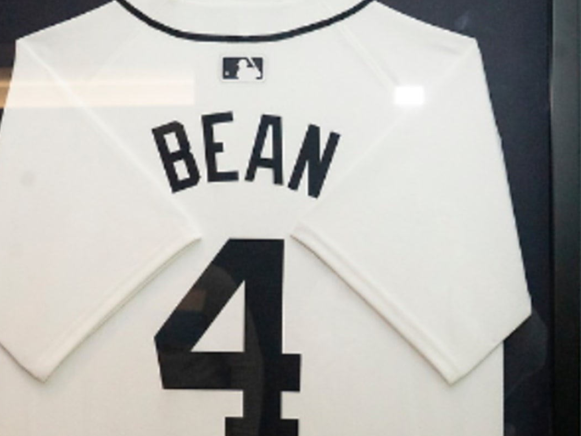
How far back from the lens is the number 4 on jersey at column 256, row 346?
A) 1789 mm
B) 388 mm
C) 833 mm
C)
